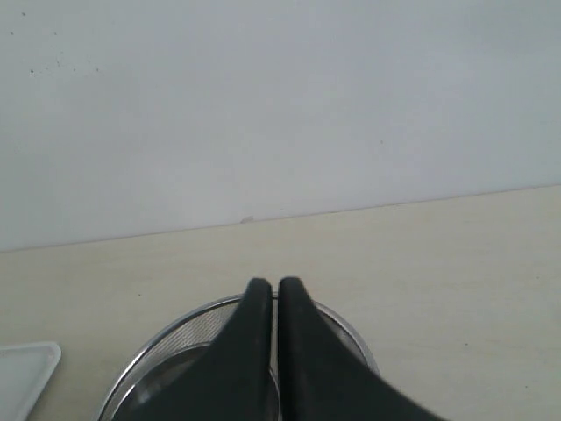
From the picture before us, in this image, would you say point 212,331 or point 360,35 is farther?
point 360,35

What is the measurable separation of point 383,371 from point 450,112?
315 millimetres

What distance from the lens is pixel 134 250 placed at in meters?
0.673

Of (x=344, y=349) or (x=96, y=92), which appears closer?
(x=344, y=349)

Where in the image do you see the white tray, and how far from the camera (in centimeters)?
(23, 367), 49.3 centimeters

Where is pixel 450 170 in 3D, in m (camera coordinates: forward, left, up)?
(0.577, -0.228, 0.025)

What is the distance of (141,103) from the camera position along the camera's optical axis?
0.565 meters

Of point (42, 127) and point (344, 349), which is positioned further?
point (42, 127)

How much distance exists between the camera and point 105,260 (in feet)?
2.180

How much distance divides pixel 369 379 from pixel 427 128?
518mm

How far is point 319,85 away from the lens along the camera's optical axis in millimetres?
528

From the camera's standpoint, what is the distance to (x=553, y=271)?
0.455 meters

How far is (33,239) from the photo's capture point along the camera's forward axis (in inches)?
28.31

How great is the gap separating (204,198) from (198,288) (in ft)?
0.462

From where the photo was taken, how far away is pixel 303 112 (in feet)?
1.804

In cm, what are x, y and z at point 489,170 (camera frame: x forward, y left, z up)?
(57.2, -27.6, 2.5)

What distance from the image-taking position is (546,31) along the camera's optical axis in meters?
0.472

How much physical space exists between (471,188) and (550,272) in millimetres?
162
